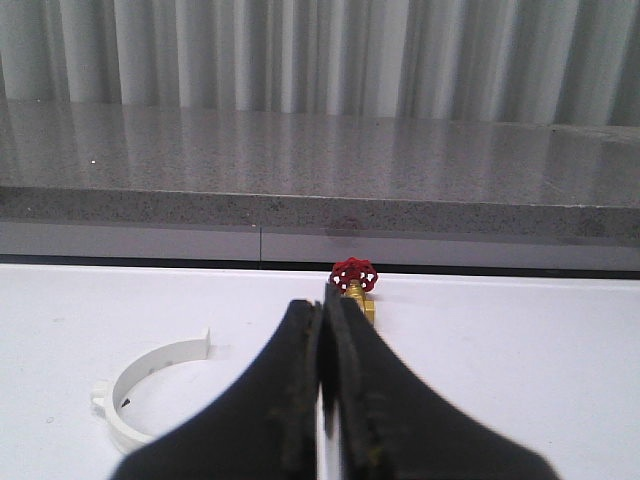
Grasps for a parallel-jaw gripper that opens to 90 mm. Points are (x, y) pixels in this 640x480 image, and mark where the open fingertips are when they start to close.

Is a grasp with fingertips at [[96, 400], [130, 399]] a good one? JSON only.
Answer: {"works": true}

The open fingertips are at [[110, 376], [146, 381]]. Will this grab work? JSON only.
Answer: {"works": true}

